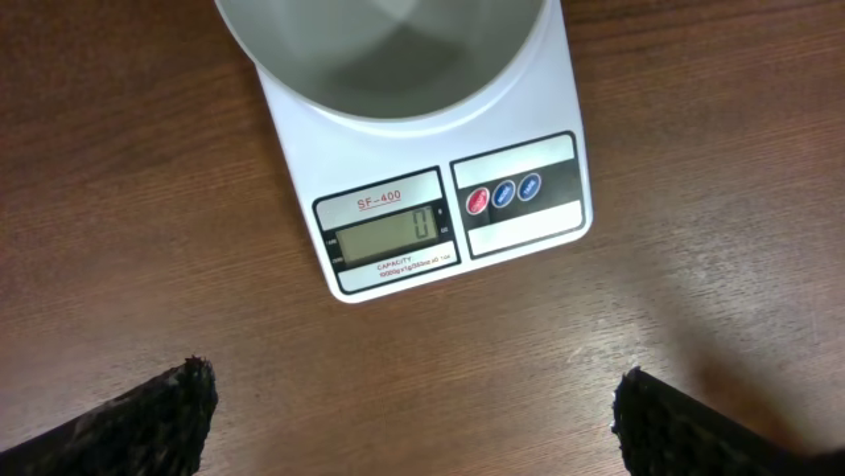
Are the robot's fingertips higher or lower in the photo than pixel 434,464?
higher

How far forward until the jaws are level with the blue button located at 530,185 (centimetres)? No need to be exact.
15 centimetres

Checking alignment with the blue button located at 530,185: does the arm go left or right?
right

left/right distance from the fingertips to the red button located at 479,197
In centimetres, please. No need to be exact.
right: 3 centimetres

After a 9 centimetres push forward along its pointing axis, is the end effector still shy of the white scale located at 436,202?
yep

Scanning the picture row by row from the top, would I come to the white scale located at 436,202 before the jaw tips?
yep

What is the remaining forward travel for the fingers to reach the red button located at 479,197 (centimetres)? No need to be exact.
14 centimetres

